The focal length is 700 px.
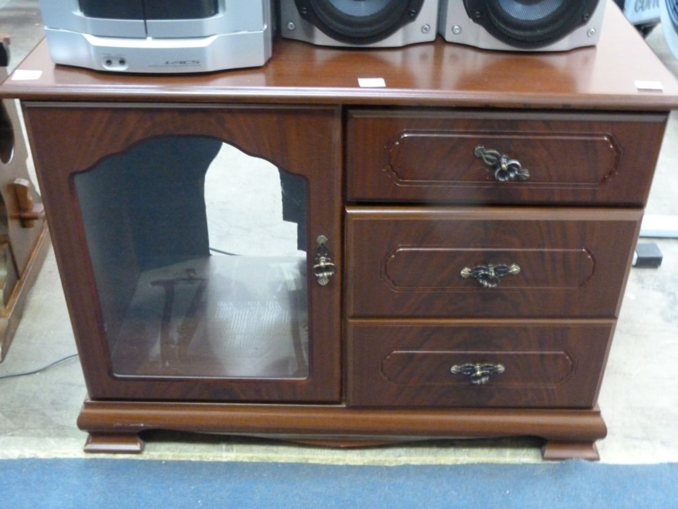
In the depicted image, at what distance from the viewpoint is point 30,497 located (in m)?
1.01

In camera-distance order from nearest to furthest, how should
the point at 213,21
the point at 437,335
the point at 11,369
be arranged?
1. the point at 213,21
2. the point at 437,335
3. the point at 11,369

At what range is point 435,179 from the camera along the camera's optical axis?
2.78 ft

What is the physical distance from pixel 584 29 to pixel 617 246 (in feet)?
0.91

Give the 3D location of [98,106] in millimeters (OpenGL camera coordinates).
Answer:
(-273, 169, -795)

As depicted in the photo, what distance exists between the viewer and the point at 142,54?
79cm

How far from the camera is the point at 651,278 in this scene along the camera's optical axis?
4.76ft

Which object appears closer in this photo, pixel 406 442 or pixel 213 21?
pixel 213 21

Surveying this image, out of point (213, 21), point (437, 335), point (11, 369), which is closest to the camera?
point (213, 21)

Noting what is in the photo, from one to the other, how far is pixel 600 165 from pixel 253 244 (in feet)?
1.58

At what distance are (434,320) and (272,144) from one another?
33 centimetres

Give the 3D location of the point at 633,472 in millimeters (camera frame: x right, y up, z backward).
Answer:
(447, -330, -1060)

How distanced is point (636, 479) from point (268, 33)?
2.72 ft

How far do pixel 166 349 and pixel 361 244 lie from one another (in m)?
0.37

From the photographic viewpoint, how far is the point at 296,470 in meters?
1.06

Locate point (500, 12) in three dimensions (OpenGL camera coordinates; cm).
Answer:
(20, 30, -86)

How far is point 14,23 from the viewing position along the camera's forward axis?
2.68m

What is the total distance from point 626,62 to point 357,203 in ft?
1.24

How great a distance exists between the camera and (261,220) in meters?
0.96

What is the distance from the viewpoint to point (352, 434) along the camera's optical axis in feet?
3.48

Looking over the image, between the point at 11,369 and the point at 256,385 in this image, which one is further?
the point at 11,369

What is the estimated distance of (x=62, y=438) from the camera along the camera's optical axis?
3.60 ft
